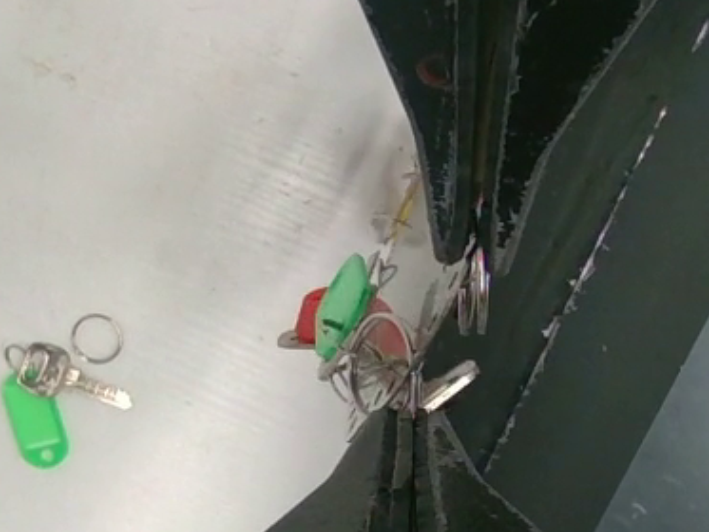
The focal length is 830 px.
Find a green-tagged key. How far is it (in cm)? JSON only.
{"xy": [35, 411], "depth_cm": 38.8}
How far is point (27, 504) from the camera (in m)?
0.399
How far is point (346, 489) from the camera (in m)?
0.103
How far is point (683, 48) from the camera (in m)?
0.382
